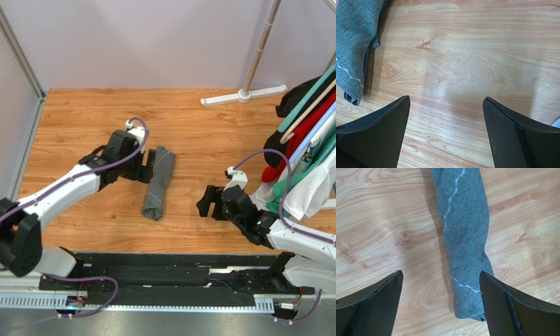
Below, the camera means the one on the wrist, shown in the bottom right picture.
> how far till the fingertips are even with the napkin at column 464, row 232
About 7.9cm.
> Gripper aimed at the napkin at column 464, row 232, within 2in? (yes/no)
Yes.
